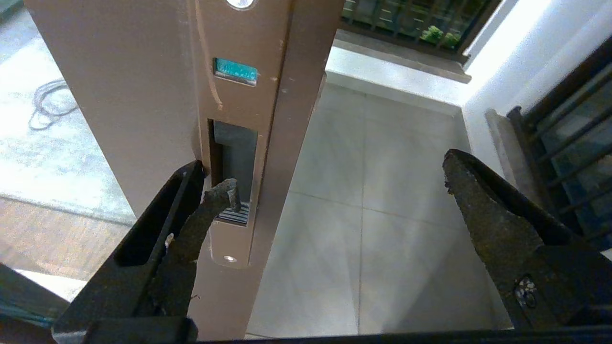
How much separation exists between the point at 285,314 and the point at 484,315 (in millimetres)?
795

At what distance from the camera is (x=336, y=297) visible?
111.8cm

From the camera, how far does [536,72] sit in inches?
52.44

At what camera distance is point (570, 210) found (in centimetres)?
112.1

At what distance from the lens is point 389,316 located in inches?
44.63

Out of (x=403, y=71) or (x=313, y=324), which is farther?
(x=403, y=71)

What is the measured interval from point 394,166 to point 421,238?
0.35m

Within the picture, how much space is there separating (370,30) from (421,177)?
2.780 ft

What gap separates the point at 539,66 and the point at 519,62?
0.08 m

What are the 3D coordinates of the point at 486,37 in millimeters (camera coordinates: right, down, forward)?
(874, -669, 1484)

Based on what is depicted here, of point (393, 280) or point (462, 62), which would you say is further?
point (462, 62)

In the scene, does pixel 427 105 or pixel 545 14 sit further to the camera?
pixel 427 105

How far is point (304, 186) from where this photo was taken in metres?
1.30

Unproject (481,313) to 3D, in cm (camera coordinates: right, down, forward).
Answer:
(68.7, 55.0, 120.1)

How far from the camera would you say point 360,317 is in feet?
3.63

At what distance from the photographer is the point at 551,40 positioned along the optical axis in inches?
48.59

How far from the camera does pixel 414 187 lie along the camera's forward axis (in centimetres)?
140.6
